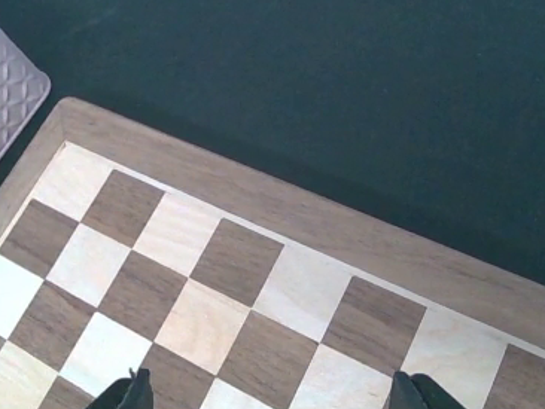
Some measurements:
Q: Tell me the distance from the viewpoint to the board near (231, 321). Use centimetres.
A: 23.3 cm
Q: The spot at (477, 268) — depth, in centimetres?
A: 22.3 cm
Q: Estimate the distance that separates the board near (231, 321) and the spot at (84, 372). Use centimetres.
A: 6.5 cm
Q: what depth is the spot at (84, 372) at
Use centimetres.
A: 23.6 cm
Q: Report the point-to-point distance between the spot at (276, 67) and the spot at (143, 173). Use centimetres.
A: 9.2 cm
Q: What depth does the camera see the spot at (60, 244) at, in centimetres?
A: 26.1 cm
